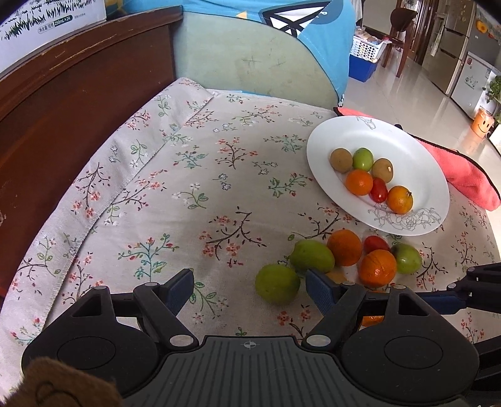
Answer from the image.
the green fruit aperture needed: 3.3 centimeters
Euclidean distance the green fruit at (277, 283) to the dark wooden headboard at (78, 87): 27.5 centimeters
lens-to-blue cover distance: 29.2 centimeters
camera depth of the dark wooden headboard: 17.0 centimeters
